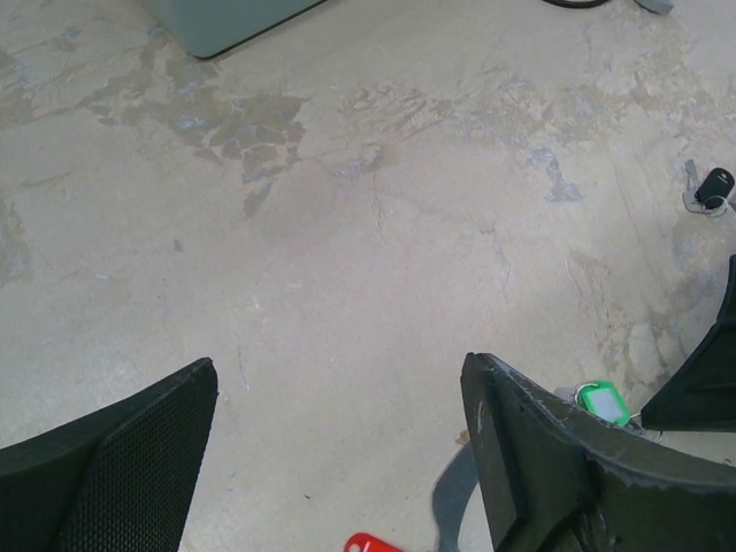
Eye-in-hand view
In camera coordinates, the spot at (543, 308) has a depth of 359 mm.
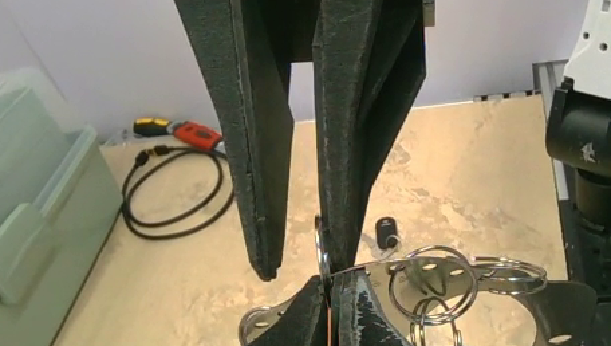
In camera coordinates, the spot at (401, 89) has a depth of 170 mm.
